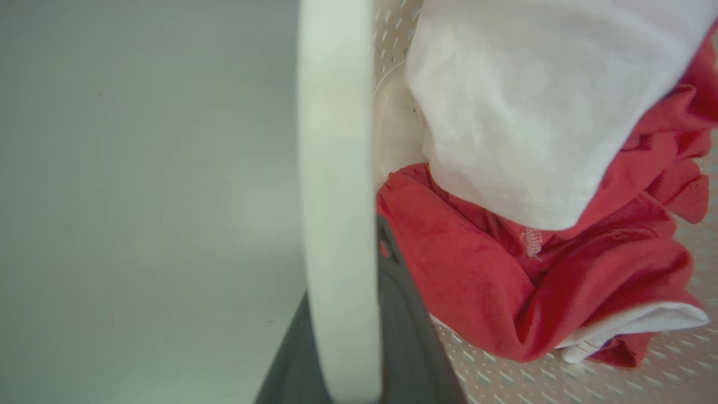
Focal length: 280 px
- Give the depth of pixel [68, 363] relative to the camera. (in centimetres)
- around 22.1 cm
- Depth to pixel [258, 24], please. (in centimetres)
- around 23.9 cm
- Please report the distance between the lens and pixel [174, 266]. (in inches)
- around 9.2 in
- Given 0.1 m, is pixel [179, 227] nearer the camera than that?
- no
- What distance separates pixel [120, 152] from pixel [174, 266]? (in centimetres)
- around 11.1 cm
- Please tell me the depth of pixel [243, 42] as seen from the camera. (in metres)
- around 0.238 m
